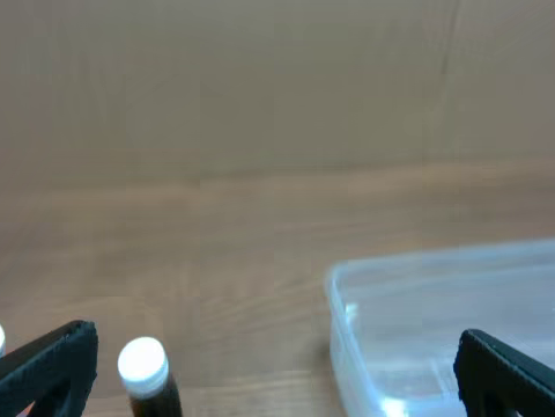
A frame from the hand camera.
In image space, the end effector points at the brown bottle near x=147, y=377 after moving down.
To be in line with the brown bottle near x=147, y=377, the fingertips should slide 8 centimetres to the left.
